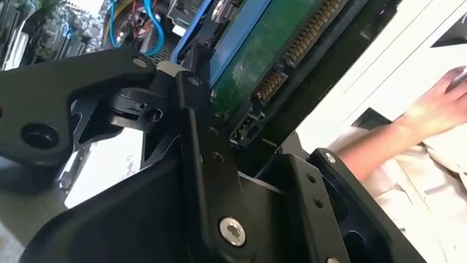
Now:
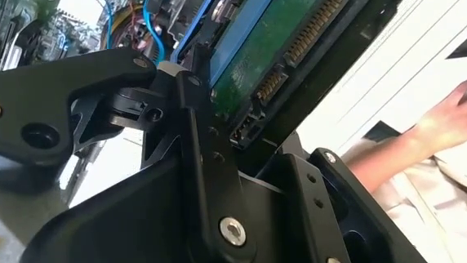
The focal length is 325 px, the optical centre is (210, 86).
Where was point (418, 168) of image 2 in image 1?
[409, 155]
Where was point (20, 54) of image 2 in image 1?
[27, 41]
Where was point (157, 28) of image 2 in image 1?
[156, 15]
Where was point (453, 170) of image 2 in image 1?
[441, 156]
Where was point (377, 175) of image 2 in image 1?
[368, 162]
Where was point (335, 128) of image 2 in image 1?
[327, 114]
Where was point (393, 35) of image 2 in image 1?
hidden
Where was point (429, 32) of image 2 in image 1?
[415, 20]
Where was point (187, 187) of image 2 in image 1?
on the gripper
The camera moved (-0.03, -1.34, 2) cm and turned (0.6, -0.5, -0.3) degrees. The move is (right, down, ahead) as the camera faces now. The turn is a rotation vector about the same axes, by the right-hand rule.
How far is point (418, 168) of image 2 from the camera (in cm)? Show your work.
Match in image 1: (409, 155)
Lens distortion: small
Corrected for the turn = (409, 155) rotated by (-0.6, 0.5, 0.3) degrees = (413, 160)
Parallax in y = 160 - 168 = -8 px, too small to triangulate
Estimated depth ≈ 69.5 cm
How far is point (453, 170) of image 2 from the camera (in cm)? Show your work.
Match in image 1: (441, 156)
Lens distortion: small
Corrected for the turn = (441, 156) rotated by (-0.6, 0.5, 0.3) degrees = (445, 161)
Parallax in y = 161 - 170 = -9 px, too small to triangulate
Estimated depth ≈ 68.4 cm
